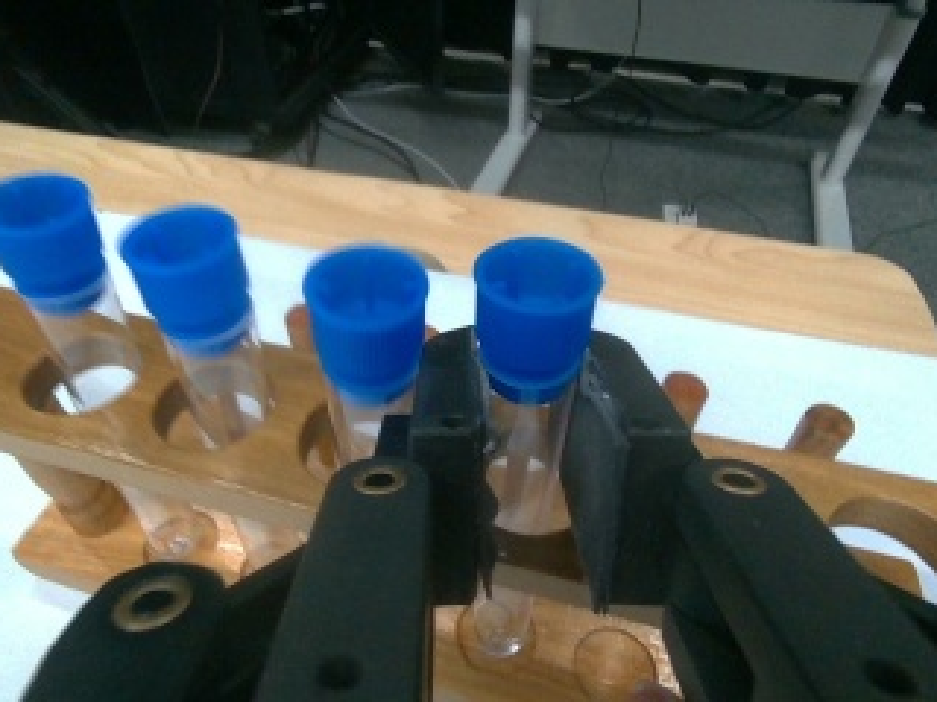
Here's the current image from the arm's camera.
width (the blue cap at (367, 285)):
12 mm
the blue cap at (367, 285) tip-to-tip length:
19 mm
